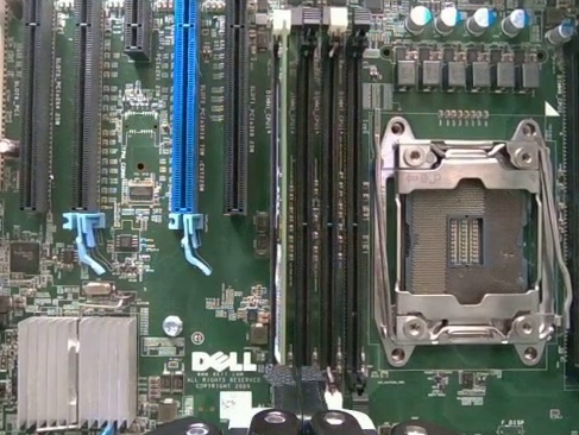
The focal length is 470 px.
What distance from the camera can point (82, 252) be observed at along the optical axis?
0.178m

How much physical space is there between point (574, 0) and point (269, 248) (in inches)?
6.75

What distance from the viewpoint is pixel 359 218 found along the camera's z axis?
19.6 centimetres

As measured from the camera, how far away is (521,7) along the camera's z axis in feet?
0.667

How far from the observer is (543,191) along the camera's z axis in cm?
20.1

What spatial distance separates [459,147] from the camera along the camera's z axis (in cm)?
19.8

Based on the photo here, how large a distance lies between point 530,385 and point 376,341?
0.069 meters

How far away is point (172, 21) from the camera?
0.195 meters

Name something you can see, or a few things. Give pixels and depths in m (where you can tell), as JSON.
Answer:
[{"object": "ram", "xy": [276, 189]}, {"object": "blue slot strip", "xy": [184, 94], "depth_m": 0.188}]

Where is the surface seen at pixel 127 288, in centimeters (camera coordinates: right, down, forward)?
(-6.7, 2.9, 19.3)

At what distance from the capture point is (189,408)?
0.195 metres

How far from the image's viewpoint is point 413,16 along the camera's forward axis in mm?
193

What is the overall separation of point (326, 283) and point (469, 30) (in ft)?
0.408

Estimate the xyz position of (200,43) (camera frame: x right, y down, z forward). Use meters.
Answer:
(-0.038, -0.074, 0.195)

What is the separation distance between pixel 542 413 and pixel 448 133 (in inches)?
4.94
